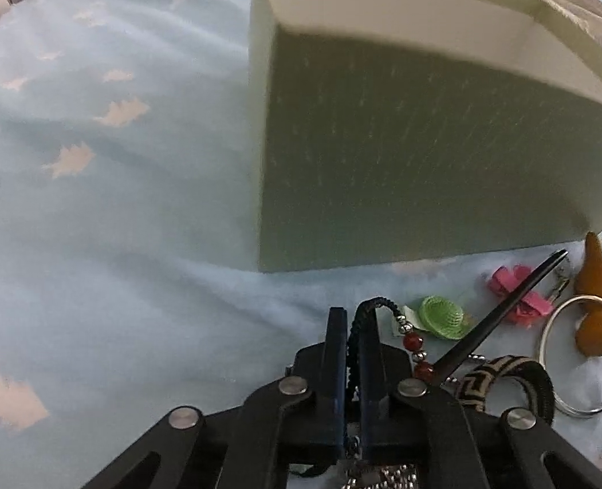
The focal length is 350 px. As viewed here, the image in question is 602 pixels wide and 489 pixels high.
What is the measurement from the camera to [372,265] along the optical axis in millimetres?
158

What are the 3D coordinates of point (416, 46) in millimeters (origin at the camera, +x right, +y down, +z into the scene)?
(25, -46, 68)

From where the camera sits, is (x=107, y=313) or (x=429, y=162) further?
(x=107, y=313)

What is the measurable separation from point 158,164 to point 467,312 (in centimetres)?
17.5

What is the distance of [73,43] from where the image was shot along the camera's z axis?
259 millimetres

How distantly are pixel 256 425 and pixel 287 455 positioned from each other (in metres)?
0.010

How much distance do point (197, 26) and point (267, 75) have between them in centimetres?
27.6

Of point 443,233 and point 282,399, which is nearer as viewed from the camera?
point 282,399

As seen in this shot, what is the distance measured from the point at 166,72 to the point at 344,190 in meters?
0.200

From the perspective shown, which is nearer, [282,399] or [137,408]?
[282,399]

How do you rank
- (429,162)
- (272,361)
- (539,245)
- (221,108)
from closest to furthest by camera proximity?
1. (429,162)
2. (272,361)
3. (539,245)
4. (221,108)

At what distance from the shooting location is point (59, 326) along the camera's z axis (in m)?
0.125

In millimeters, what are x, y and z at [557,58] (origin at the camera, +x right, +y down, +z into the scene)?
(200, -149, 195)

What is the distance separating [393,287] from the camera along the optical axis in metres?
0.153

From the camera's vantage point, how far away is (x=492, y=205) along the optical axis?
130 millimetres

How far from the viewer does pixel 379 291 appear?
0.151m

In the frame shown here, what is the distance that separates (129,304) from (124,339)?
1.5 centimetres

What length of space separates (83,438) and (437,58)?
0.557 ft

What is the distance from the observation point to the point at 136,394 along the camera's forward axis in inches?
4.58

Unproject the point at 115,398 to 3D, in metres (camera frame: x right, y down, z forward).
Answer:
(-0.073, 0.059, 0.114)

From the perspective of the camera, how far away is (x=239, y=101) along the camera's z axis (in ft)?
0.706

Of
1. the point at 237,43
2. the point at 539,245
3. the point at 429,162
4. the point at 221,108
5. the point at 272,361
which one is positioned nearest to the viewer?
the point at 429,162

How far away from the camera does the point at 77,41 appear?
260 millimetres
